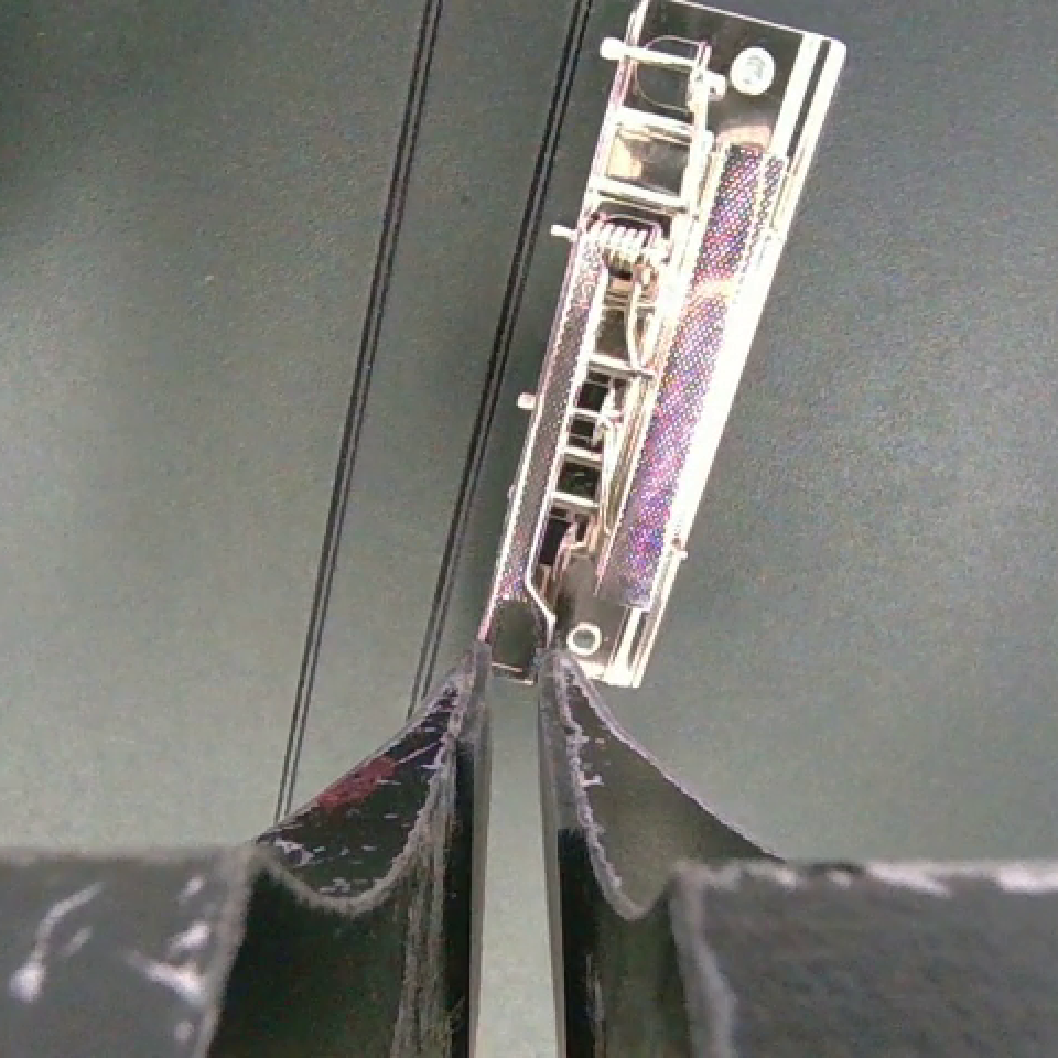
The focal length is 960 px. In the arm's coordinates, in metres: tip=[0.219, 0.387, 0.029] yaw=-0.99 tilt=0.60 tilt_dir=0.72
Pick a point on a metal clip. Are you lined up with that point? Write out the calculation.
Metal clip: at (724, 78)
Going straight down, the gripper lands at: (522, 642)
Error right in the picture ≈ 0.028 m
Error up in the picture ≈ 0.085 m
Picture right, in the arm's axes = (cos(yaw), sin(yaw)) = (cos(-0.99), sin(-0.99)) = (0.549, -0.836)
Picture up, in the arm's axes = (-sin(yaw), cos(yaw)) = (0.836, 0.549)
Move = error right × picture right + error up × picture up = 0.028 × (0.549, -0.836) + 0.085 × (0.836, 0.549) = (0.086, 0.023) m
Target = tip + move = (0.219, 0.387) + (0.086, 0.023) = (0.305, 0.410) m
Distance to move = √(0.086² + 0.023²) = 0.089 m
Lined up (within 0.02 m)? 0.089 ≥ 0.02, so no
